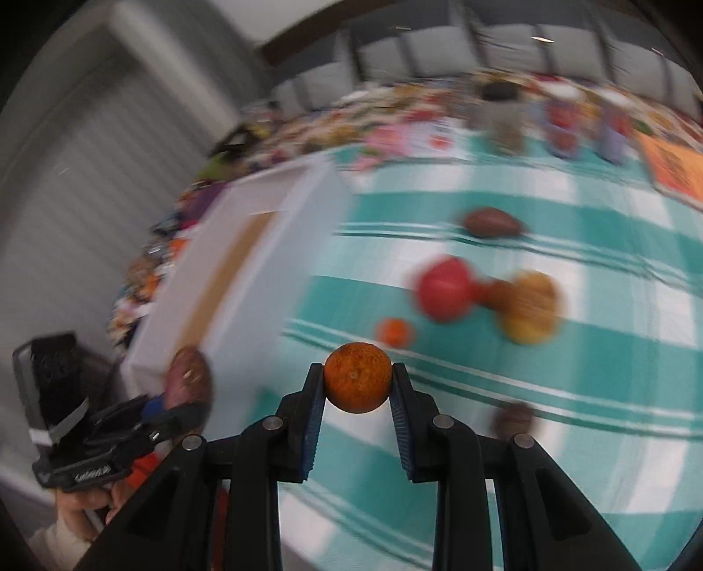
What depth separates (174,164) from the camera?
2.207 metres

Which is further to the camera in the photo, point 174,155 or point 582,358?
point 174,155

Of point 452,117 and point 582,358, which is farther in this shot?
point 452,117

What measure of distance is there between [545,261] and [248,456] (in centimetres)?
31.8

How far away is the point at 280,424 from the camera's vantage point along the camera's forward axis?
0.080m

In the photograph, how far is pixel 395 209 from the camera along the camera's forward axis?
394mm

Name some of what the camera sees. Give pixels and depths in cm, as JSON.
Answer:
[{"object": "small orange fruit", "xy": [357, 383], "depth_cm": 10.8}]

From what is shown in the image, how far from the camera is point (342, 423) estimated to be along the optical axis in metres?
0.269

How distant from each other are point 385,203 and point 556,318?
310 mm

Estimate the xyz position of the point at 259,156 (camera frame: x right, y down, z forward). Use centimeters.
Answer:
(-49.2, -74.2, 117.6)

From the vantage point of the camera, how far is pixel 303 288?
387 millimetres

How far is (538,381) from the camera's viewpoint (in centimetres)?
20.0

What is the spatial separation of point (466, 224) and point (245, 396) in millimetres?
356

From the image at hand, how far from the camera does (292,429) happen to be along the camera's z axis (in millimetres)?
78

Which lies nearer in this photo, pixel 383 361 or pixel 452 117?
pixel 383 361

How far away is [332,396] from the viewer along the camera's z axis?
0.113 meters

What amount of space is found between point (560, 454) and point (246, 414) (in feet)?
1.226

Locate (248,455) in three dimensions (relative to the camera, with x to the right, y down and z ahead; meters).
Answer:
(-0.030, 0.044, 0.064)
